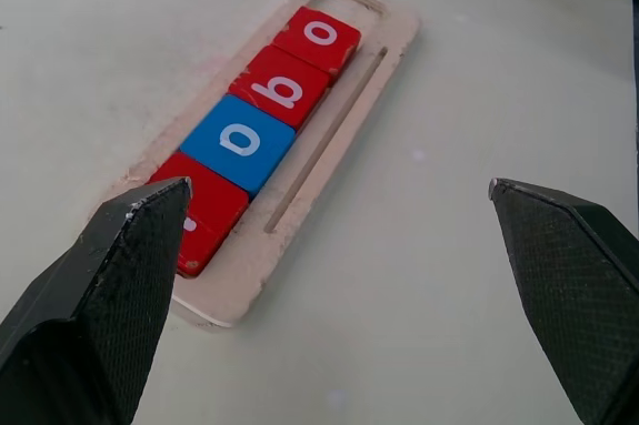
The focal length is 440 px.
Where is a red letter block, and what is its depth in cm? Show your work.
Position in the image: (278, 83)
Opposite edges: (247, 66), (315, 104)
Size in pixels = sqrt((315 - 247)^2 + (104 - 66)^2) = 78 px
True size ≈ 3.1 cm
Depth = focal length * true size / size in pixels = 440 * 3.1 / 78 = 17.5 cm
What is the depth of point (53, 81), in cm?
16.7
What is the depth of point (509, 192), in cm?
9.4
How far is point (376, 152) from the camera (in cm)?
17.7
